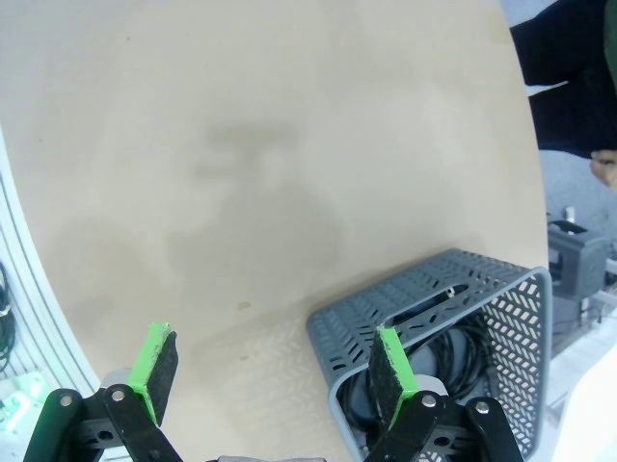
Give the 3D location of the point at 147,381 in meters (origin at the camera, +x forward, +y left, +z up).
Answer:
(0.094, 0.051, -0.045)

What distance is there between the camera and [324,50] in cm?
30.3

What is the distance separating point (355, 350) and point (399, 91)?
24.8 centimetres

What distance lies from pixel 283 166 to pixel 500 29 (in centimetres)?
32.4

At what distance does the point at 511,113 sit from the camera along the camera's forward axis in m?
0.35

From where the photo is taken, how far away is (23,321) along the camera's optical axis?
0.30m

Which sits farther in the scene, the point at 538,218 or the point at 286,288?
the point at 538,218

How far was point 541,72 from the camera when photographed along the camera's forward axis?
617 mm

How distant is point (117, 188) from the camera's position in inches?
11.29

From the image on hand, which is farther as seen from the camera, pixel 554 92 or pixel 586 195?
pixel 586 195

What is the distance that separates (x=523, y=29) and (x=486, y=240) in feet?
2.01

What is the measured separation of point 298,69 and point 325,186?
114mm

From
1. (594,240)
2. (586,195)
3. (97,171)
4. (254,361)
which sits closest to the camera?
(97,171)

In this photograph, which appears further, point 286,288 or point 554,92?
point 554,92

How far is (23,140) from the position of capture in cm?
25.8

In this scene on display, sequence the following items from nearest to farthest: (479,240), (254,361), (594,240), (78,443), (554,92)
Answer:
1. (78,443)
2. (254,361)
3. (479,240)
4. (554,92)
5. (594,240)

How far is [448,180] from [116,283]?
1.163 ft

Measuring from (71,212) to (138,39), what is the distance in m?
0.18

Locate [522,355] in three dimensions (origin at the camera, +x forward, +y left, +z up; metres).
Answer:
(0.332, -0.240, -0.134)

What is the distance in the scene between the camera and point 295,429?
0.37 meters

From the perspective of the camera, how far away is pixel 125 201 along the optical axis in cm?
29.0

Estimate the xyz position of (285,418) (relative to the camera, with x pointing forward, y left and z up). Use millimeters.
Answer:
(364, 28, -207)

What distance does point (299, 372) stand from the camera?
1.166ft
